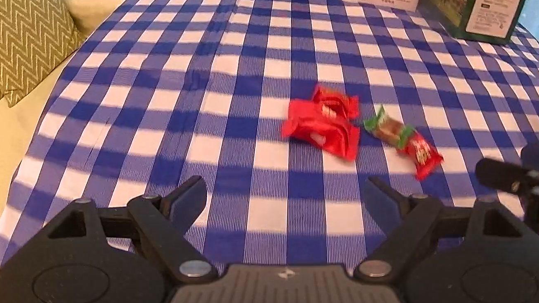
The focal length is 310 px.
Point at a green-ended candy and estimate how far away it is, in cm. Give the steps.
Pixel: (388, 128)
Edge pixels: (372, 116), (405, 144)
Span in pixels = √((405 − 372)² + (144 − 116)²) = 43 px
Actual span ≈ 3.9 cm
Depth = focal length × actual span / span in pixels = 310 × 3.9 / 43 = 28.1 cm
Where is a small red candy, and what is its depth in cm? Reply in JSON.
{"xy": [421, 154], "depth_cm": 23.9}
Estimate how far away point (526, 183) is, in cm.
13.1
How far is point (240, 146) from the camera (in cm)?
25.5
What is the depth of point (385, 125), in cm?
26.7
